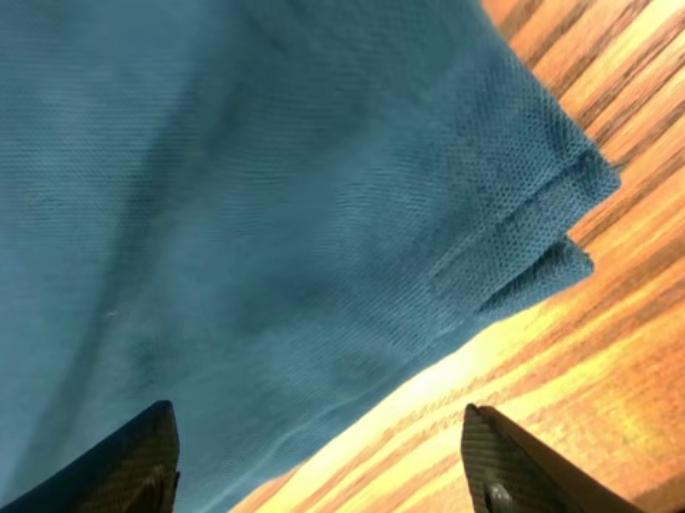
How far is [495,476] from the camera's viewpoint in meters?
0.080

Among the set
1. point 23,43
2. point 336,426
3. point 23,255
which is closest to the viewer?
point 23,43

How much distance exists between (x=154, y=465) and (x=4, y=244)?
2.54 inches

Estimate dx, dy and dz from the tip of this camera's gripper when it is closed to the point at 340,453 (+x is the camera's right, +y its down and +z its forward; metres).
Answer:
(0.002, 0.030, 0.055)

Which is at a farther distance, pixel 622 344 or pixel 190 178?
pixel 622 344

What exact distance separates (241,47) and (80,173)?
0.143ft

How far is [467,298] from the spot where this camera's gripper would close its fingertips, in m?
0.042

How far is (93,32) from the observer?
3.14 inches

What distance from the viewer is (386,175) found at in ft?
0.312

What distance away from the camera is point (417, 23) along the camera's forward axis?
0.258 feet

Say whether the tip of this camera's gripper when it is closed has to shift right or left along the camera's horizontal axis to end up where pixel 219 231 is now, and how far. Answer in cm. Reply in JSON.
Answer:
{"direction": "left", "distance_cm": 2.5}

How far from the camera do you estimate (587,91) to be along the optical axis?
0.088 meters

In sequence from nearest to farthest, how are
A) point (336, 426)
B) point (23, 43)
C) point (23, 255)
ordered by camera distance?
1. point (23, 43)
2. point (23, 255)
3. point (336, 426)

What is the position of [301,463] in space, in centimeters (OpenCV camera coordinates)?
(-1.4, 6.9, 15.3)

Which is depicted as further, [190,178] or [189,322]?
[189,322]

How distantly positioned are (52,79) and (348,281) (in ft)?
0.236

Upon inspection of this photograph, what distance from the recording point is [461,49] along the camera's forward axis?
8.0 cm

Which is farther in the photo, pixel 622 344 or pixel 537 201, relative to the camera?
pixel 622 344

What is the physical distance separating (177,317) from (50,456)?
0.267ft

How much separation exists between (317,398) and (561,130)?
9.0cm

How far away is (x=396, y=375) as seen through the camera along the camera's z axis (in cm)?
12.6

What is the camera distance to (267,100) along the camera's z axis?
0.087m

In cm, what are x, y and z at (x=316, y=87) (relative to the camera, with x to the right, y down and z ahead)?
(-0.5, -3.1, 8.5)

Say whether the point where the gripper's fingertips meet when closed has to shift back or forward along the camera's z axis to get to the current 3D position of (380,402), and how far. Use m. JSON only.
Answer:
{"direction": "forward", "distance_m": 0.040}

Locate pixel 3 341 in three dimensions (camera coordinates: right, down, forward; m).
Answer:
(-0.091, 0.023, 0.121)

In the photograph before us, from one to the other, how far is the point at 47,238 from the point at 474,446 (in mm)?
102

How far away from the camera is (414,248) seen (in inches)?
4.06
